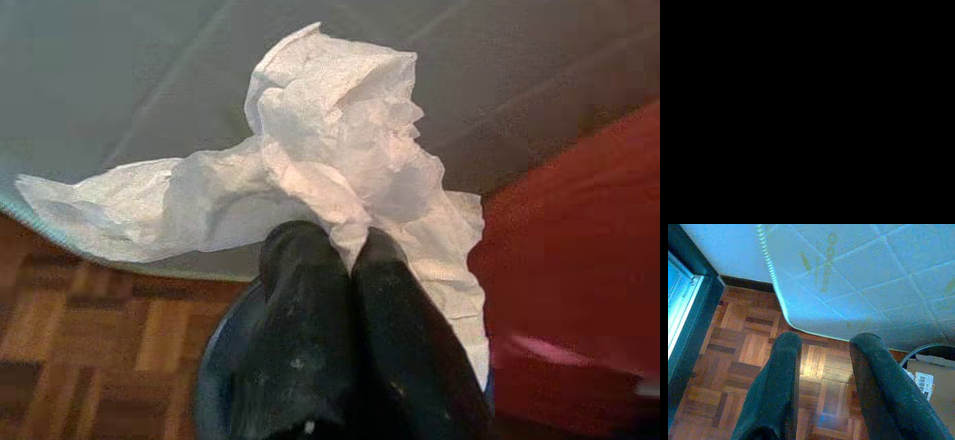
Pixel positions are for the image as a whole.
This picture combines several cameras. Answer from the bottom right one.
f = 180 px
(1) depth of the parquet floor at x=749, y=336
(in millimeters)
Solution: 743mm
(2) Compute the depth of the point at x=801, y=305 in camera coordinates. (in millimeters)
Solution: 510mm
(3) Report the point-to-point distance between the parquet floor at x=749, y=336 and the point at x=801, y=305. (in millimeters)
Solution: 341mm
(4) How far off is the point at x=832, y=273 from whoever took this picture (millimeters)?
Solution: 351mm
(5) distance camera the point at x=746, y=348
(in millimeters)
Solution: 728mm
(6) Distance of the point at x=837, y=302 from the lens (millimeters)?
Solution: 455mm
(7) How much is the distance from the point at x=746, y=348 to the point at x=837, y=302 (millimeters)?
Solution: 451mm
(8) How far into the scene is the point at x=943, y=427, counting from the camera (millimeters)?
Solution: 55mm
